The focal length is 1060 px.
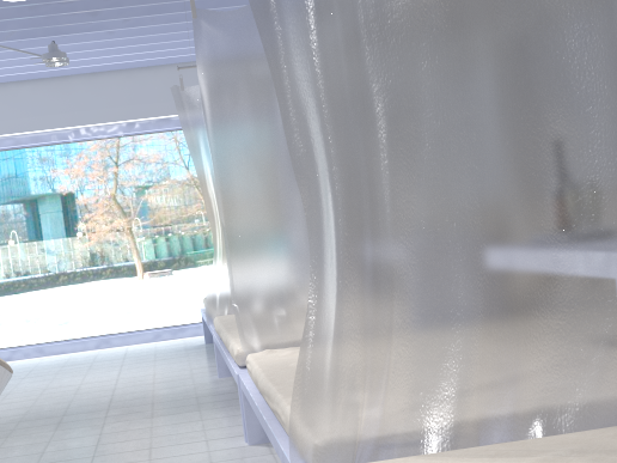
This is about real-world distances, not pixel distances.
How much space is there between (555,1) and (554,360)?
0.80 metres

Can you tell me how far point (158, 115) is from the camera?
372 inches

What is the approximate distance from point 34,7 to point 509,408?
533 centimetres

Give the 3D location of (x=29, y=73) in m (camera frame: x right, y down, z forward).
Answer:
(-2.45, -1.39, 9.26)

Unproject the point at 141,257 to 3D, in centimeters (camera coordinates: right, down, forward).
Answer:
(-177, 28, 1117)

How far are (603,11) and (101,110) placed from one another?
744 cm

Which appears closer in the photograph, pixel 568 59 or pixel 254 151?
pixel 568 59

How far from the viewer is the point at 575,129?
2410 millimetres

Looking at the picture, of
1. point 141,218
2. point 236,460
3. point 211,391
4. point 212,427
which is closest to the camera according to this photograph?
point 236,460

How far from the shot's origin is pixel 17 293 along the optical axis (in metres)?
11.0

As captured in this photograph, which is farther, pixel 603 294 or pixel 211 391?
pixel 211 391

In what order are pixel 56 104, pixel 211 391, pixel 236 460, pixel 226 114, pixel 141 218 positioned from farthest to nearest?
pixel 141 218 → pixel 56 104 → pixel 211 391 → pixel 226 114 → pixel 236 460

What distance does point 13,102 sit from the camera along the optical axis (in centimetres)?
927

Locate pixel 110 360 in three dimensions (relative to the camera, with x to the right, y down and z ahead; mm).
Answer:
(-1591, 1037, 8421)

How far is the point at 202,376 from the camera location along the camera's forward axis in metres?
6.84

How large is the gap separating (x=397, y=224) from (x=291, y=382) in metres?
1.20

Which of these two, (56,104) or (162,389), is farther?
(56,104)

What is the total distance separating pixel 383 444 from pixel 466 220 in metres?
0.53

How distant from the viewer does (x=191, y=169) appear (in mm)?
11249

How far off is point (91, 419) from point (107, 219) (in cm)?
569

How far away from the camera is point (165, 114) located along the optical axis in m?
9.45

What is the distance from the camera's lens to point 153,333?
9.56 m

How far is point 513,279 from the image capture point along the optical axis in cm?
240
